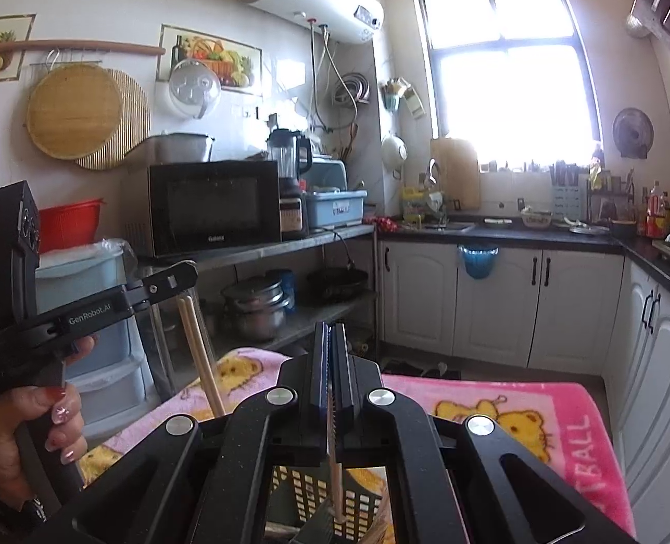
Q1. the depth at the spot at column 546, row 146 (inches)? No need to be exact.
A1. 60

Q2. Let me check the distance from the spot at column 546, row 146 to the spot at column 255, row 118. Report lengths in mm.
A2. 1687

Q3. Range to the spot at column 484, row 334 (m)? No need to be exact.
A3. 1.42

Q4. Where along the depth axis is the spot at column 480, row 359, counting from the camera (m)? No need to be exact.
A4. 1.46

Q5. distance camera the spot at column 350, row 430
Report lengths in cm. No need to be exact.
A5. 7

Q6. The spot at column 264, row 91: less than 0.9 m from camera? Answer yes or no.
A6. No

